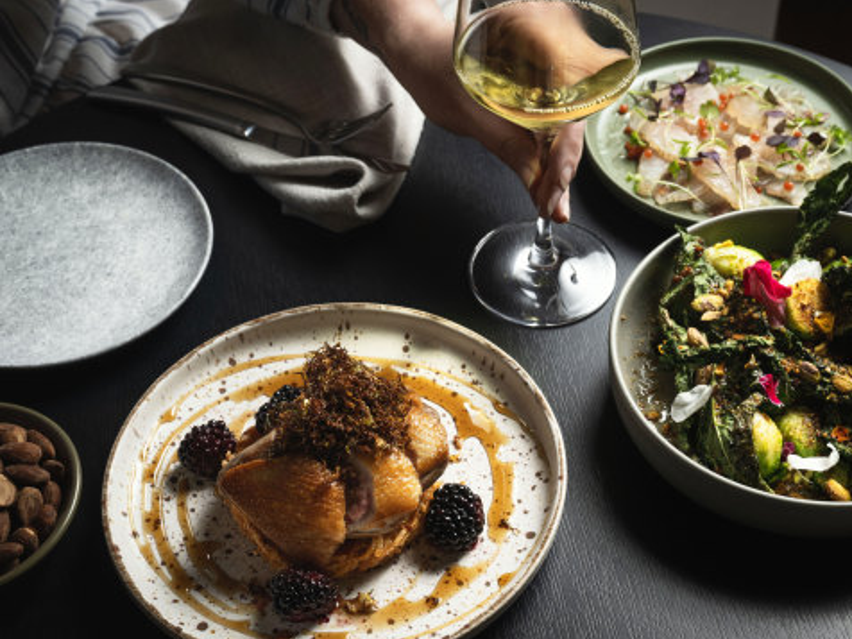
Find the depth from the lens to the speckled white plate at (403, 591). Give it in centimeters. Around 71.3 cm
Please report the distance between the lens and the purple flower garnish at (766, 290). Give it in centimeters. Around 78.5 cm
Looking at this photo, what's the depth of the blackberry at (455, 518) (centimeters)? Around 71.5 cm
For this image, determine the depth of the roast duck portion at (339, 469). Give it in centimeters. Around 71.8 cm
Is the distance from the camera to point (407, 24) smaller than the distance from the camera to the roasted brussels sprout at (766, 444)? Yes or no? No
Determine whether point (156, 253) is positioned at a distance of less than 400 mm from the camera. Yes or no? No
